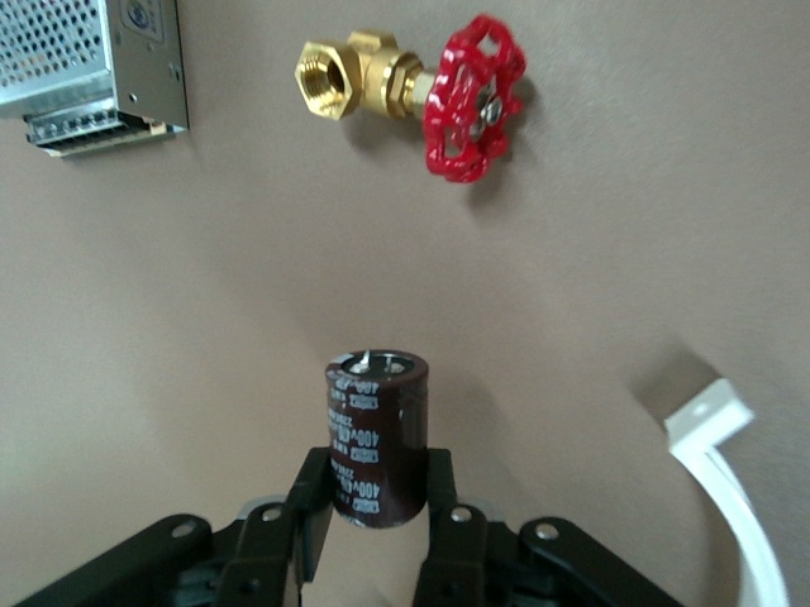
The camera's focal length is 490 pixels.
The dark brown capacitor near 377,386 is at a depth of 13 centimetres.
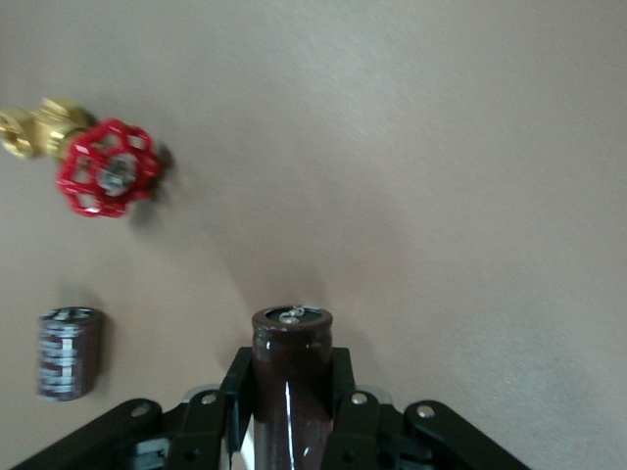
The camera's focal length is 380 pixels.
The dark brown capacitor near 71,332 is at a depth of 21 centimetres.
